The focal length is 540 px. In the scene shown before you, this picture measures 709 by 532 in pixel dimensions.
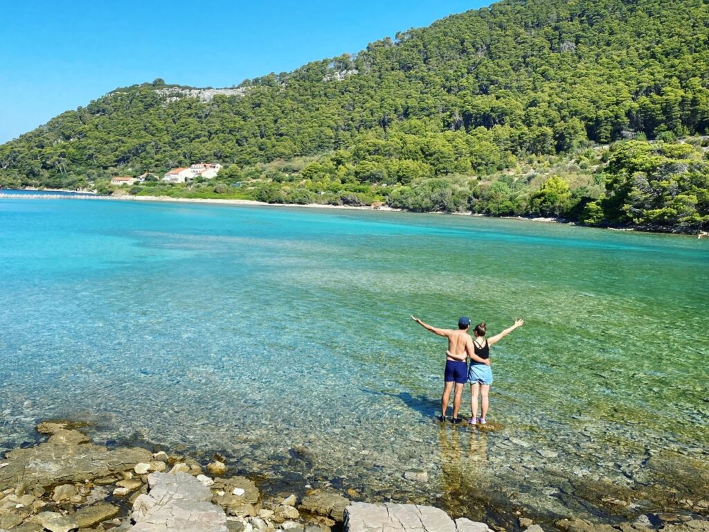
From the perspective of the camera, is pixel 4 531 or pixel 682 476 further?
pixel 682 476

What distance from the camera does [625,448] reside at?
8.57 meters

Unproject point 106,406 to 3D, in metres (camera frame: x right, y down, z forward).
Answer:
(-4.43, 2.50, 9.63)

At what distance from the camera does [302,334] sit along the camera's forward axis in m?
15.1

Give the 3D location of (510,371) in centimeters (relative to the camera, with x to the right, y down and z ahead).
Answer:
(360, 243, 1243)

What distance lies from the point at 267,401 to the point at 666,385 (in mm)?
8598

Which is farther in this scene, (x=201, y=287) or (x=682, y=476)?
(x=201, y=287)

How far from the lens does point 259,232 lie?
5144 cm

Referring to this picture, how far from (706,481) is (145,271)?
23765 millimetres

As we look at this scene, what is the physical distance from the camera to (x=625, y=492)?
7.24 meters

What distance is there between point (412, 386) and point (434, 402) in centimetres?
89

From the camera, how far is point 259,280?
24.4m

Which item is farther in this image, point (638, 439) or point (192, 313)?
point (192, 313)

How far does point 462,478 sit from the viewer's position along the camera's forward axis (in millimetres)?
7461

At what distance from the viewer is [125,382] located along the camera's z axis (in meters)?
10.9

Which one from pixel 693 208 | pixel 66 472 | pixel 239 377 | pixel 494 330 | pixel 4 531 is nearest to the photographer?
pixel 4 531

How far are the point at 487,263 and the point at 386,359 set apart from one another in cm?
2125

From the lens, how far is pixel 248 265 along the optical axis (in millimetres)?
29047

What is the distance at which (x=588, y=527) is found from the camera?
6348mm

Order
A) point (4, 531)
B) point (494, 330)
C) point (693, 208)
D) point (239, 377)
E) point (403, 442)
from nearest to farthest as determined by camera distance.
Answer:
point (4, 531)
point (403, 442)
point (239, 377)
point (494, 330)
point (693, 208)

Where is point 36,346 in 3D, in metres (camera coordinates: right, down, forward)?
(-7.75, 1.95, 13.14)

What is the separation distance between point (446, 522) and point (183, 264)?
2492cm

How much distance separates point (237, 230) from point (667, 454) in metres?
48.1
